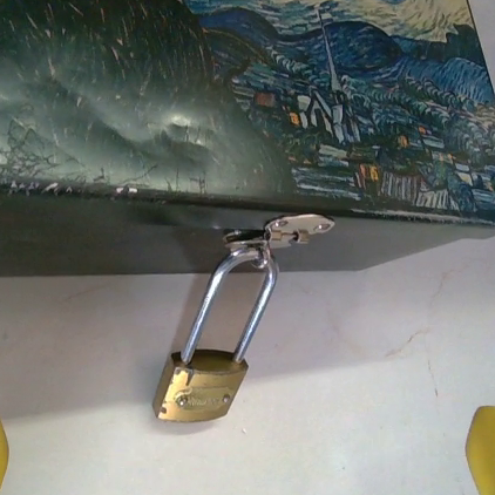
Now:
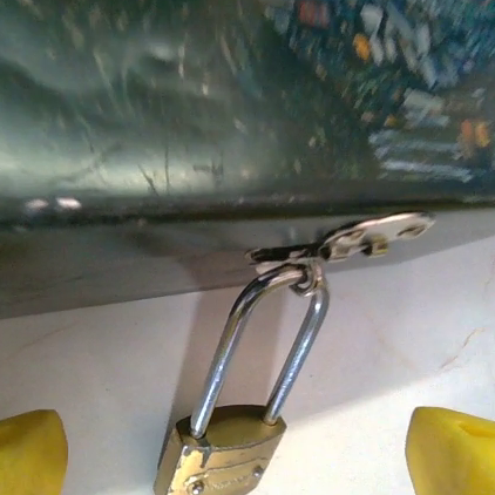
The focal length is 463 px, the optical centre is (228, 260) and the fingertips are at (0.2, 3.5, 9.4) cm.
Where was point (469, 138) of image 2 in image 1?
[363, 175]
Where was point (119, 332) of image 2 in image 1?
[135, 295]
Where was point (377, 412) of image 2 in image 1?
[326, 381]
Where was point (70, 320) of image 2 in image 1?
[102, 283]
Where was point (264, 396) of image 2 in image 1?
[233, 346]
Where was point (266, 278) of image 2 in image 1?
[235, 254]
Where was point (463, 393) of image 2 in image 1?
[404, 379]
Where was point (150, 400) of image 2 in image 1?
[154, 345]
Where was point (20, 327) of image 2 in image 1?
[69, 283]
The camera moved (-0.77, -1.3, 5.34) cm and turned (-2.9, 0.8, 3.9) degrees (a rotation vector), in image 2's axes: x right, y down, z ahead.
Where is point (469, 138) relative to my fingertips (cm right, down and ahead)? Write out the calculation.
In image 1: (363, 175)
Lens distortion: small
Without the rotation = (363, 175) rotated by (2.9, -0.8, -3.9) degrees = (351, 142)
Parallax in x = 351 - 469 = -118 px
Pixels from centre = 351 - 228 = 123 px
Depth = (focal length · move right - pixels from centre · move ahead) / parallax = (463 · (-0.77) - 123 · 5.34) / (-118) = (-356.51 - 656.82) / (-118) = -1013.33 / (-118) = 8.6 cm
Right of the camera = (x - centre x) · depth / focal length = (469 - 228) · 8.6 / 463 = 4.5 cm
Down from the camera = (y - centre y) · depth / focal length = (138 - 260) · 8.6 / 463 = -2.3 cm
From the fingertips = (right, down, depth) - fingertips = (4.5, -2.3, 8.6) - (0.2, 3.5, 9.4) = (4.3, -5.8, -0.8) cm
Between the fingers? no
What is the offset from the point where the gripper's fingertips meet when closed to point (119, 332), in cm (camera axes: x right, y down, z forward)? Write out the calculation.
In image 1: (135, 295)
Lens distortion: small
Without the rotation = (135, 295) rotated by (2.9, -0.8, -3.9) degrees = (130, 278)
Parallax in y = 278 - 332 = -54 px
Pixels from centre = 278 - 260 = 18 px
Depth = (focal length · move down - pixels from centre · move ahead) / parallax = (463 · (-1.3) - 18 · 5.34) / (-54) = (-601.9 - 96.12) / (-54) = -698.02 / (-54) = 12.9 cm
Right of the camera = (x - centre x) · depth / focal length = (119 - 228) · 12.9 / 463 = -3.0 cm
Down from the camera = (y - centre y) · depth / focal length = (332 - 260) · 12.9 / 463 = 2.0 cm
From the fingertips = (right, down, depth) - fingertips = (-3.0, 2.0, 12.9) - (0.2, 3.5, 9.4) = (-3.2, -1.5, 3.5) cm
Between the fingers? no
